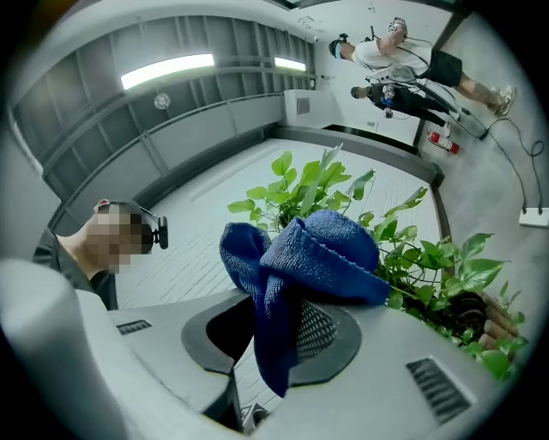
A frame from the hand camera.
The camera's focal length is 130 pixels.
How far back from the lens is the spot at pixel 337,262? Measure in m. I'd estimate 0.072 m.
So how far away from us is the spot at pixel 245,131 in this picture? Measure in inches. Estimated at 84.9 in.
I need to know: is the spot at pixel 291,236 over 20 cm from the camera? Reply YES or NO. NO
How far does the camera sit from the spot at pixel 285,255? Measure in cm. The depth is 8.2 cm.
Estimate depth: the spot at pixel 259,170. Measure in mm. Looks like 1850 mm.
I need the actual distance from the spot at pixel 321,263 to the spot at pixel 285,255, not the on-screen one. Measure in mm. About 23 mm apart.
